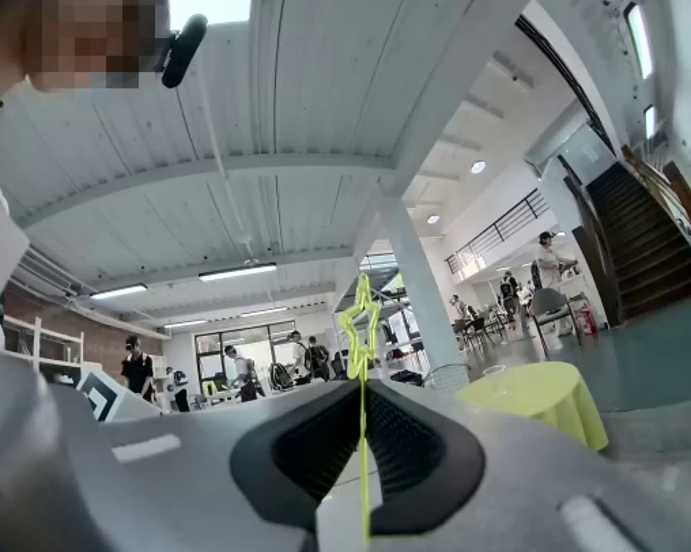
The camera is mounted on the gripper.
what's the real distance the surface at [508, 159] to the surface at [237, 129]
(Unit: metres) A rough figure will do.
Answer:
Around 7.7 m.
what's the real distance the surface at [396, 467] to the surface at [457, 355]
(Unit: metres) A rough figure will do.
Answer:
Around 2.0 m.
what's the real distance the surface at [437, 155] to the surface at [215, 222]
(Unit: metres) A rough figure will do.
Answer:
Around 6.8 m.
